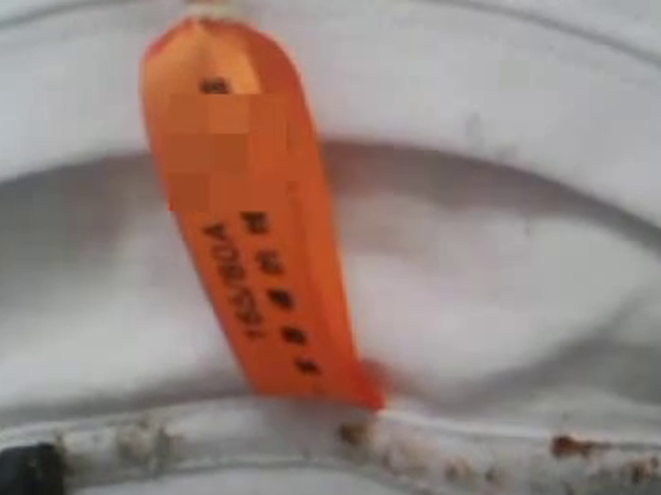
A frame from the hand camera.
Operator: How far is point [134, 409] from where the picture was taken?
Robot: 0.122 m
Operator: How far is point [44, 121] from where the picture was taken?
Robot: 0.110 m
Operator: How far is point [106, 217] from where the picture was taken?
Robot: 0.116 m
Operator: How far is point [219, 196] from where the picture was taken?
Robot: 0.099 m
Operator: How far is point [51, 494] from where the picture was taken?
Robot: 0.117 m
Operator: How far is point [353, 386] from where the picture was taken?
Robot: 0.111 m
